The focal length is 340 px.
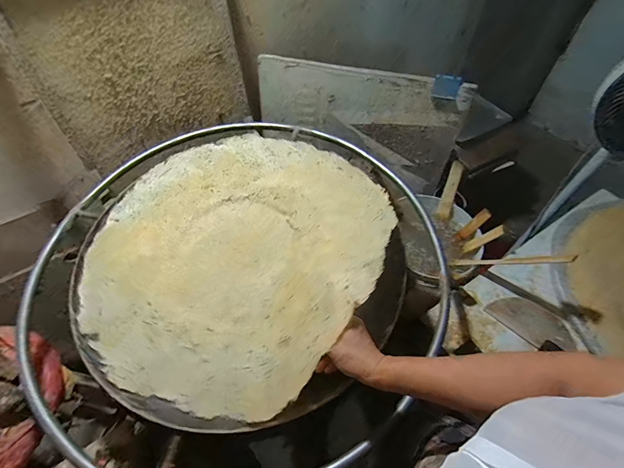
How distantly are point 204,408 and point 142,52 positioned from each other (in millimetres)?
804

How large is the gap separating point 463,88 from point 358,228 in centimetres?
55.8

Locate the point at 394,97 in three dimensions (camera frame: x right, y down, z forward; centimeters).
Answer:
(23.4, -38.6, 95.3)

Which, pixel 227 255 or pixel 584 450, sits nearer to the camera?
pixel 584 450

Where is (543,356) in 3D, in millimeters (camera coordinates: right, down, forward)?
(254, 134, 367)

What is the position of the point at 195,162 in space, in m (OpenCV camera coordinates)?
(-0.279, -0.171, 0.803)

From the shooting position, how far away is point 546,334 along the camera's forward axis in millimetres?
776

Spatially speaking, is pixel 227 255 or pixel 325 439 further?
pixel 325 439

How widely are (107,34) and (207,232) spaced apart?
50.6cm

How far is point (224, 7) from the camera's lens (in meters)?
0.817

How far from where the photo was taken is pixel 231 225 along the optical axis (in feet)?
2.310

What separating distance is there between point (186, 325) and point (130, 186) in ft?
1.205

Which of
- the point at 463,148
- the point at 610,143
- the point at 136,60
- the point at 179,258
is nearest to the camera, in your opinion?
the point at 179,258

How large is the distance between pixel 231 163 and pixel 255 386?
511 mm

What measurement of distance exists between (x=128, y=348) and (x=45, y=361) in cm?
29.2

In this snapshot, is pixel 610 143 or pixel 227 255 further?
pixel 610 143

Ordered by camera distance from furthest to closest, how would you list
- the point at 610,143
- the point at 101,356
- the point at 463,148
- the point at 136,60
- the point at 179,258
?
1. the point at 463,148
2. the point at 610,143
3. the point at 136,60
4. the point at 179,258
5. the point at 101,356

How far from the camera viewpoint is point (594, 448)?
23.4 cm

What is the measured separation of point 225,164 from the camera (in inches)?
31.86

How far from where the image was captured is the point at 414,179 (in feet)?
3.698

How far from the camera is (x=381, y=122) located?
1.012 metres

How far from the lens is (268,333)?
0.575 metres

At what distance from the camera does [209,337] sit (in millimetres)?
575
